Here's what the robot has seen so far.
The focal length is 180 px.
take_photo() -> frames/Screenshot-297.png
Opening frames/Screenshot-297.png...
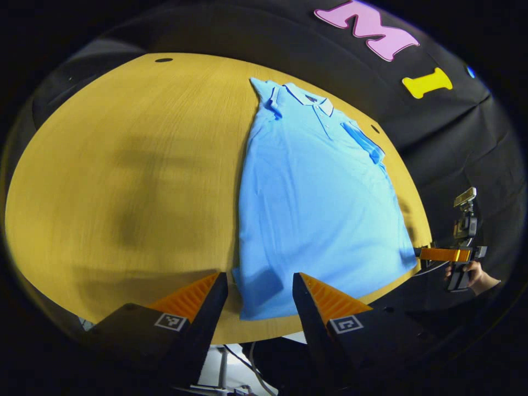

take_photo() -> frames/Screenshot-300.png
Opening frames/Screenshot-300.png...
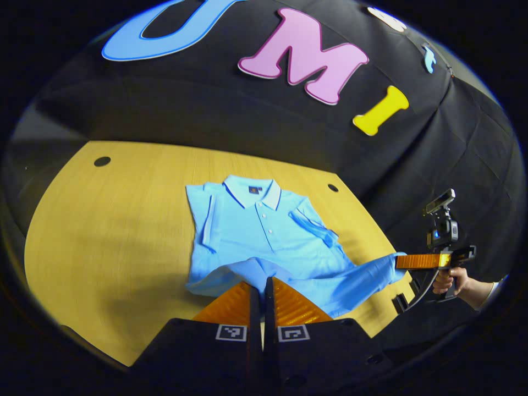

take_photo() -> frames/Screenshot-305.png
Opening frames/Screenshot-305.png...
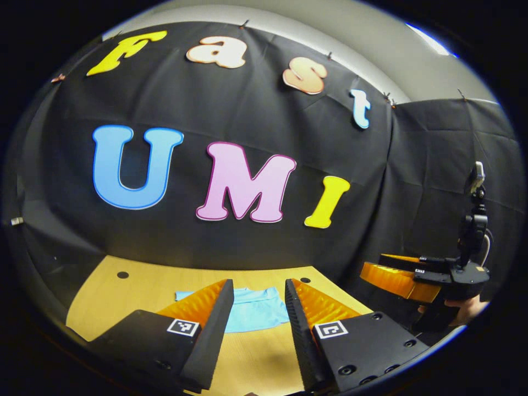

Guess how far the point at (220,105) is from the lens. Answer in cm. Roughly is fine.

51

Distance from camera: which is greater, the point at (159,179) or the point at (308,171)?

point at (308,171)

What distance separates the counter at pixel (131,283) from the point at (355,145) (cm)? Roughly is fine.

118

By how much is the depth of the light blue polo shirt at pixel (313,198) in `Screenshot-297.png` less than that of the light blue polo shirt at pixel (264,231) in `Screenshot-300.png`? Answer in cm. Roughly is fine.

16

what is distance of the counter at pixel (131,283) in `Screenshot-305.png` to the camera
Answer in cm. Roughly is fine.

44

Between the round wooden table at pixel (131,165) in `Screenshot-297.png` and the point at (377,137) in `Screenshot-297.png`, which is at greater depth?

point at (377,137) in `Screenshot-297.png`

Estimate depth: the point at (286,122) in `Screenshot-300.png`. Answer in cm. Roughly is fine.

50

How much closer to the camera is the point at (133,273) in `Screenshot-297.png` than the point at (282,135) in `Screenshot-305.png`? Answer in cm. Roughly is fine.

51

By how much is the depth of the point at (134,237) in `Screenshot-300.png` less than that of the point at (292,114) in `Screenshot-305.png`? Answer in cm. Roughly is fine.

36

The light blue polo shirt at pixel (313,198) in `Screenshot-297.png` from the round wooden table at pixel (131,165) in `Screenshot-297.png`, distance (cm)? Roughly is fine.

22

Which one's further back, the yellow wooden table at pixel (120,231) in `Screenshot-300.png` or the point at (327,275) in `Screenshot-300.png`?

point at (327,275) in `Screenshot-300.png`

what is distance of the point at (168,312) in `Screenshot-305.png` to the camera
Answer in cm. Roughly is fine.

7

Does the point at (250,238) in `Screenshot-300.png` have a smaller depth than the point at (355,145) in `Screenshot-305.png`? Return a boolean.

True

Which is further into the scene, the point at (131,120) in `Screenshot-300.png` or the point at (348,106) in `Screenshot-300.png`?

point at (348,106) in `Screenshot-300.png`

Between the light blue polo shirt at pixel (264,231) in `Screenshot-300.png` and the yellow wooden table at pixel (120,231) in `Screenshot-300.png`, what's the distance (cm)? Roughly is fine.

30

